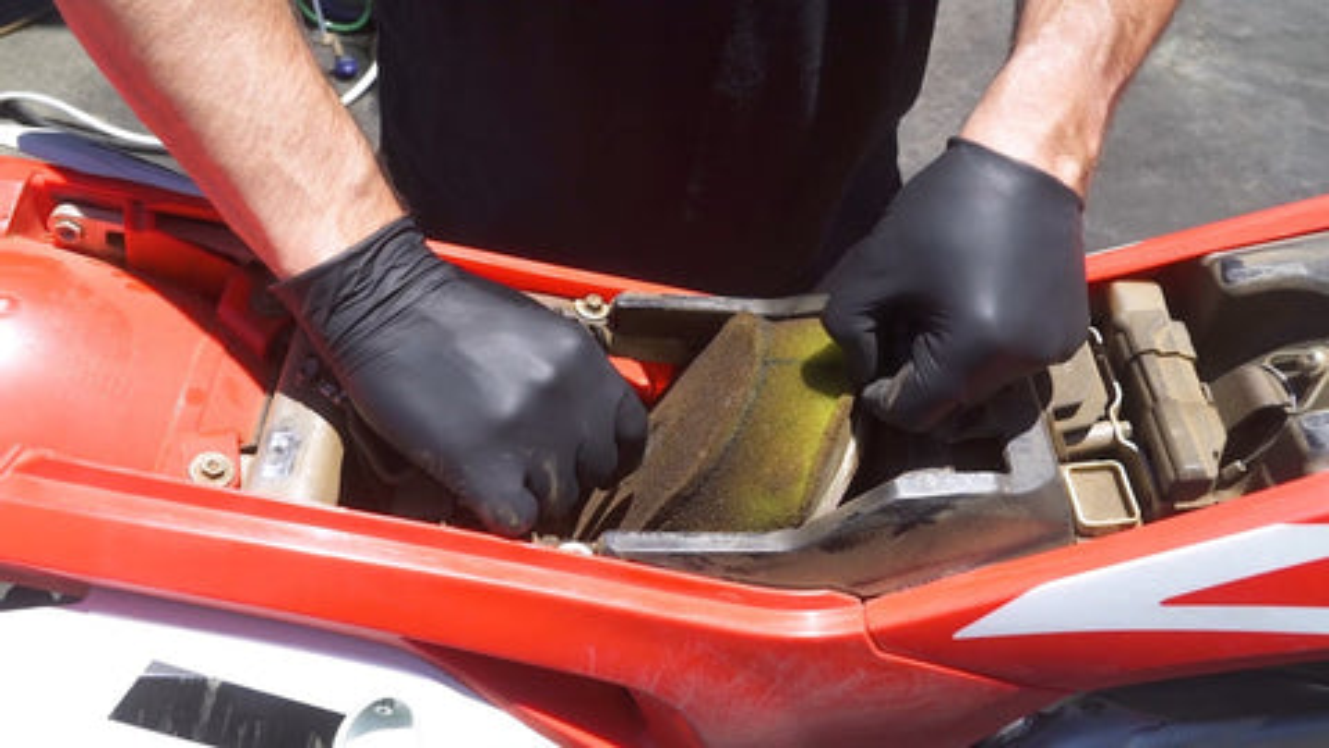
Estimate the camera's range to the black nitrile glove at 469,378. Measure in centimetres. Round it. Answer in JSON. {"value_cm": 88}
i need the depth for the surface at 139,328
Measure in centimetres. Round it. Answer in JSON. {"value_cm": 92}
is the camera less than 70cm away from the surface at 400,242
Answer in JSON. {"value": false}
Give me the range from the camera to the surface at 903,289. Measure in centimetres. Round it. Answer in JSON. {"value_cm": 90}
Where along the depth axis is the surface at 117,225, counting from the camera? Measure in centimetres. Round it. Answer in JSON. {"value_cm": 97}
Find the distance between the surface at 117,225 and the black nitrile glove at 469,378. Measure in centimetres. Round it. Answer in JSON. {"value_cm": 22}
